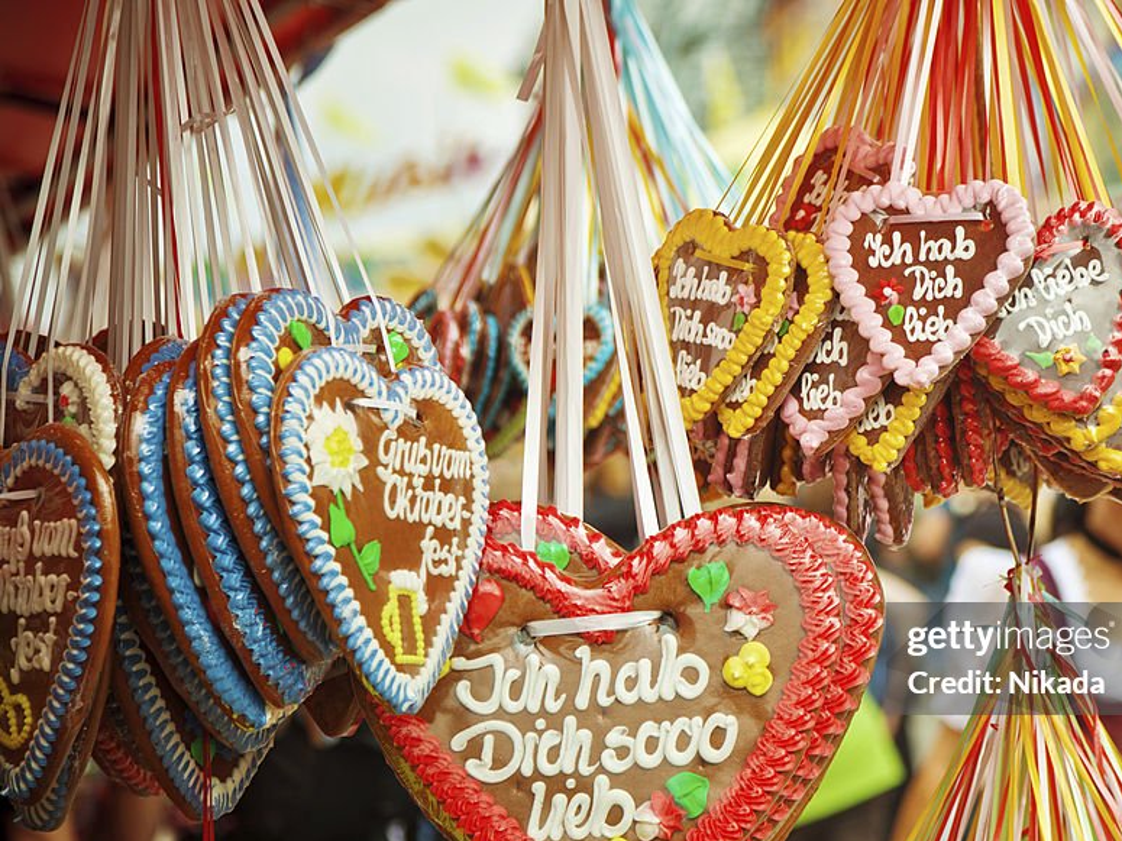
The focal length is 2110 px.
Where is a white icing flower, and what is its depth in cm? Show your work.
Position in the image: (335, 449)
Edges: (326, 406), (342, 494)
Span in the image = √((342 − 326)² + (494 − 406)²) = 89 px
Physical span ≈ 4.3 cm
Distance from the camera = focal length × physical span / span in the image = 2110 × 4.3 / 89 = 101.9 cm
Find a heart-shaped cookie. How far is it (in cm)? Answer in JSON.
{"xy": [650, 733], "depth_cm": 106.8}
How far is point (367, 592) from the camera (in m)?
1.01
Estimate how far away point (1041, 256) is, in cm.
123.7
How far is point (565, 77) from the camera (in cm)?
118.1
